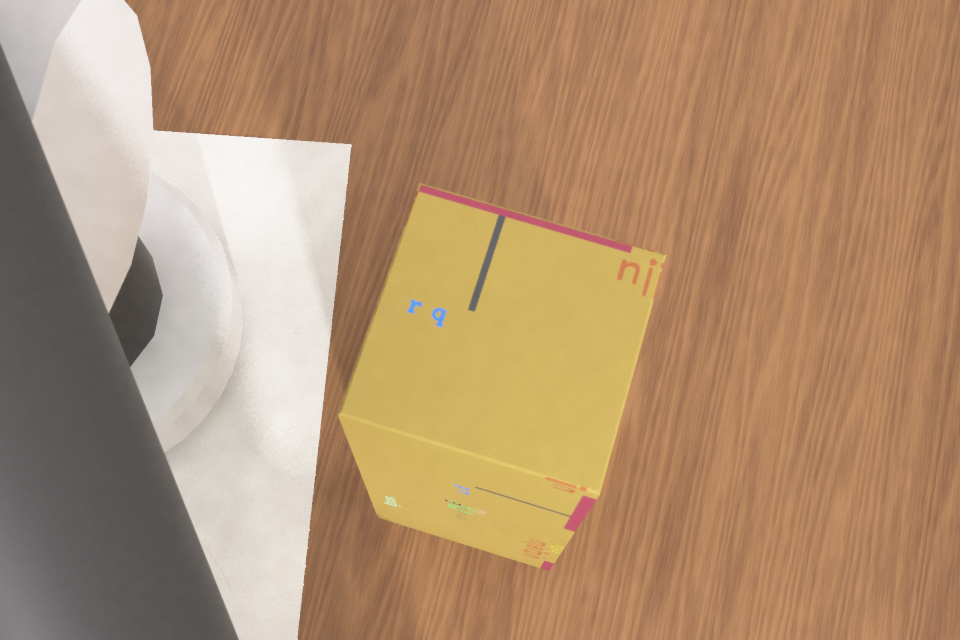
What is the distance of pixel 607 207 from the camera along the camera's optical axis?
0.564m

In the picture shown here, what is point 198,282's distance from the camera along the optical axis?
1.679ft

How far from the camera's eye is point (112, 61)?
1.190 feet

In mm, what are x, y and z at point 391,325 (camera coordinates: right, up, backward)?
(-25, -2, -347)

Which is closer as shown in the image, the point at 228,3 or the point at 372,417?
the point at 372,417

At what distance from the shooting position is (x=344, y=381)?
0.537 metres

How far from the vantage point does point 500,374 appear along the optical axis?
344 millimetres

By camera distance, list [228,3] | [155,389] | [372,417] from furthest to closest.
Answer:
[228,3] > [155,389] > [372,417]

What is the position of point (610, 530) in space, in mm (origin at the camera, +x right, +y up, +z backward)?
(55, -89, -519)

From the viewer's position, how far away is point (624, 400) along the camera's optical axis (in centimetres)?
34.2

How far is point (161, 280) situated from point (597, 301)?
0.760 feet

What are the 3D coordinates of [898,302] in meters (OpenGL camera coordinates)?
(0.188, 0.008, -0.553)

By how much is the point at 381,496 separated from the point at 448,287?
13.4cm

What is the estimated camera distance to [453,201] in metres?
0.359

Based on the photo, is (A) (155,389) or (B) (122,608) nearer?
(B) (122,608)

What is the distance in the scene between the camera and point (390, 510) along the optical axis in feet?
1.596

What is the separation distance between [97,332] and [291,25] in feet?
1.186

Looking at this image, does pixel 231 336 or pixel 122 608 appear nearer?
pixel 122 608

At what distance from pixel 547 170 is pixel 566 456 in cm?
25.6

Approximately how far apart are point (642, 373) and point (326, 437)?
14.1 cm

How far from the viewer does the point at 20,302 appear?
23.7 centimetres

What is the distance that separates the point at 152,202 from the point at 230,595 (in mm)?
168

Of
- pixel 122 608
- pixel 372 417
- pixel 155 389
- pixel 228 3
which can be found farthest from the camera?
pixel 228 3
